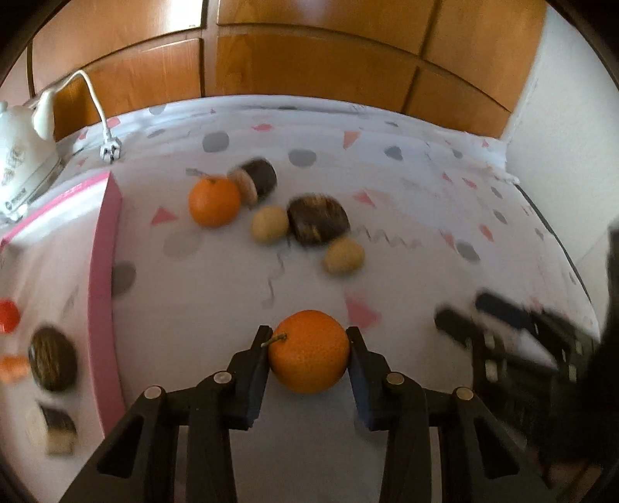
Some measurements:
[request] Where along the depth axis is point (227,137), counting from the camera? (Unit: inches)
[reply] It's 8.9 in away.
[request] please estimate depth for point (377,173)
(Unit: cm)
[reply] Around 25.2 cm.
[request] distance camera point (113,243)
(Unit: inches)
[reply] The camera is 5.4 in from point (113,243).
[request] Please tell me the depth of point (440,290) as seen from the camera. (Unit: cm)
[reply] Point (440,290) sits about 16.7 cm away.
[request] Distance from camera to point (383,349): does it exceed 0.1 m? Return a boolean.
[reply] True
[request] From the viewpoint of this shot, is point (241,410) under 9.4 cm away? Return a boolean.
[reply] True
